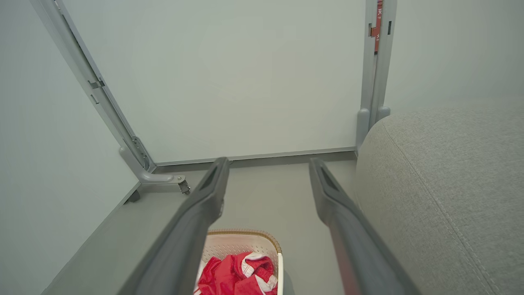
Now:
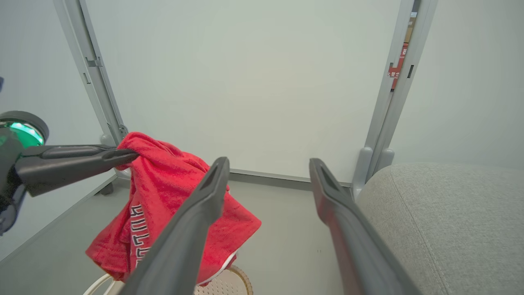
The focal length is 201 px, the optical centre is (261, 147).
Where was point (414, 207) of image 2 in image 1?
[405, 146]
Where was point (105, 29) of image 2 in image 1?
[100, 50]
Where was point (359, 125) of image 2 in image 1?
[352, 89]
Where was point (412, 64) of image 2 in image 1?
[390, 20]
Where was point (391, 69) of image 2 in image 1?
[371, 32]
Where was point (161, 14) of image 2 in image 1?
[148, 26]
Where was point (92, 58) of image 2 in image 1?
[94, 80]
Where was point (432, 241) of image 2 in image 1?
[421, 170]
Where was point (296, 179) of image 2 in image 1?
[303, 153]
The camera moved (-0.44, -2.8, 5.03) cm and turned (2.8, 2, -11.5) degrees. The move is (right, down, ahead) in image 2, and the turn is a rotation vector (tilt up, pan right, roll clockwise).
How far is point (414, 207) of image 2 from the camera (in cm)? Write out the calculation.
In image 1: (405, 146)
Lens distortion: small
Corrected for the turn = (405, 146) rotated by (-2.8, -2, 11.5) degrees = (392, 183)
Disparity in y = 183 - 207 = -24 px
Pixels from centre = 183 - 147 = 36 px
Depth = (focal length · move down - pixels from centre · move ahead) / disparity = (201 · (-2.8) - 36 · 5.03) / (-24) = (-562.8 - 181.08) / (-24) = -743.88 / (-24) = 31.0 cm
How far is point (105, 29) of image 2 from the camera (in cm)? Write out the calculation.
In image 1: (100, 50)
Lens distortion: too large to triangulate
Estimated depth ≈ 66.0 cm
